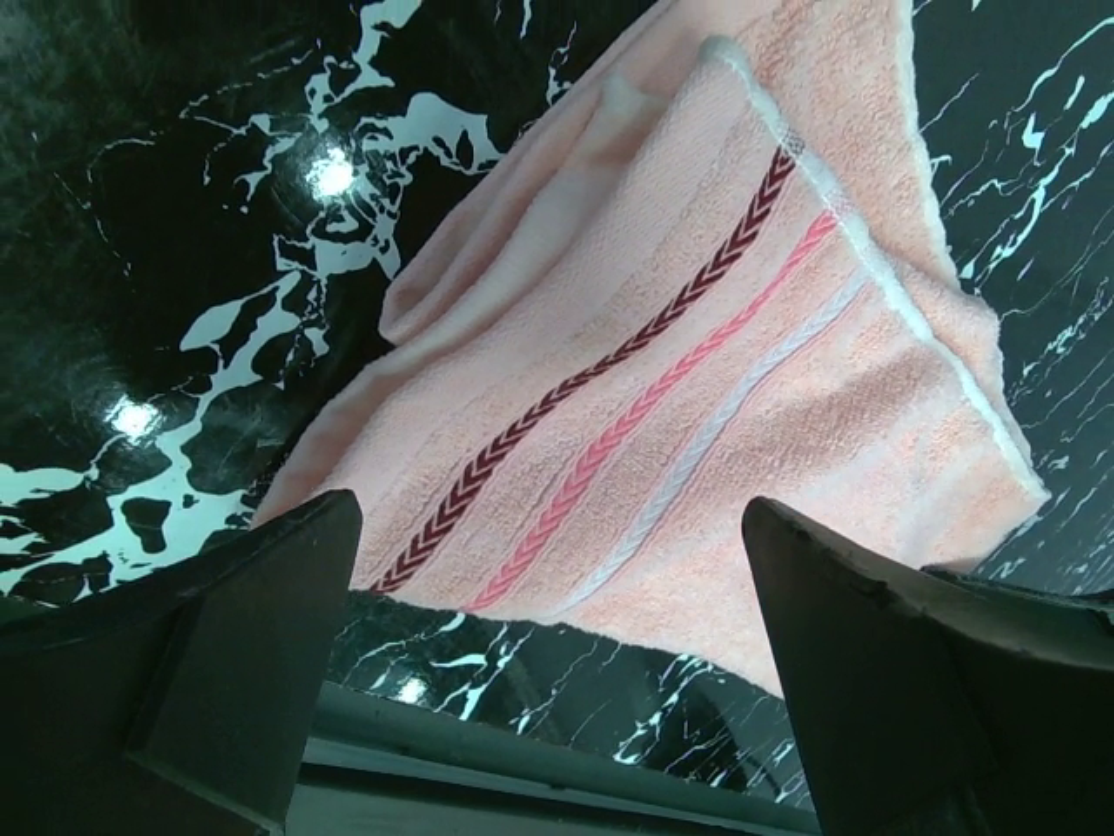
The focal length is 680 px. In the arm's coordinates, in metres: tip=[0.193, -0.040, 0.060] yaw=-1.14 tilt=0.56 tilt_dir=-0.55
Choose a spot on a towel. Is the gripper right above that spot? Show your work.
Towel: pixel (690, 309)
Going straight down, the gripper lands at: (495, 440)
Offset right in the picture ~ 0.048 m
Offset up in the picture ~ 0.031 m
Picture right, in the arm's axes = (cos(yaw), sin(yaw)) = (cos(-1.14), sin(-1.14)) = (0.418, -0.909)
Picture up, in the arm's axes = (-sin(yaw), cos(yaw)) = (0.909, 0.418)
Move = offset right * picture right + offset up * picture up = 0.048 * (0.418, -0.909) + 0.031 * (0.909, 0.418) = (0.048, -0.031) m
Goal = tip + move = (0.193, -0.040) + (0.048, -0.031) = (0.241, -0.071) m
Distance to move = sqrt(0.048**2 + (-0.031)**2) = 0.057 m
Lined up (within 0.02 m)? 0.057 >= 0.02, so no
